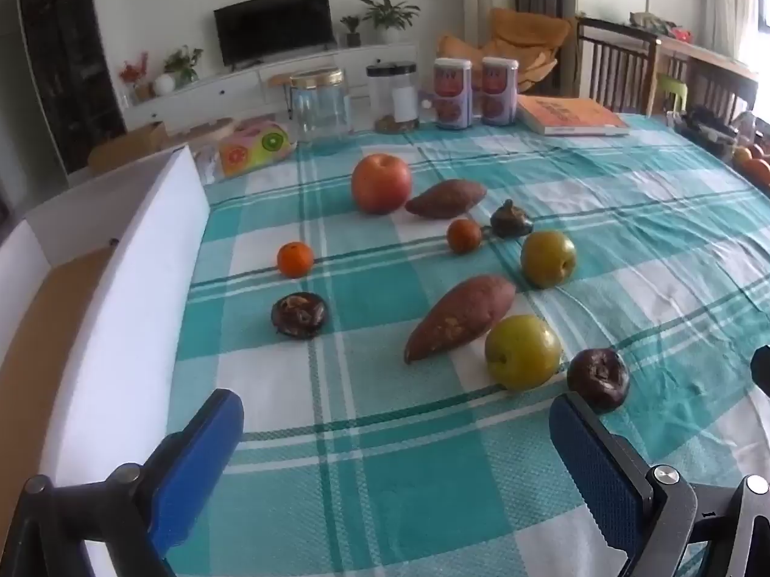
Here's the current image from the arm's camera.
**Question:** Which direction must the dark brown fruit at pixel (596,374) be moved, horizontally, to be centred in the photograph?
A. left
B. right
**Answer:** A

**Question:** Using the wrist camera's axes, express the position of the red apple at pixel (379,179) relative to the dark brown fruit at pixel (596,374) as left/right, up/down and forward/back distances.
A. right by 15 cm, down by 17 cm, forward by 17 cm
B. left by 15 cm, up by 17 cm, forward by 17 cm
C. left by 15 cm, down by 17 cm, forward by 17 cm
D. right by 15 cm, up by 17 cm, forward by 17 cm
**Answer:** B

**Question:** In relation to the red apple, is the book right or left in the image?
A. left
B. right
**Answer:** B

**Question:** camera-relative depth of the red apple versus the book: farther or closer?
A. closer
B. farther
**Answer:** A

**Question:** Is the red apple less broad than 20 cm?
A. No
B. Yes
**Answer:** B

**Question:** With the book as the reference, is the dark brown fruit at pixel (596,374) down or up on screen?
A. down
B. up
**Answer:** A

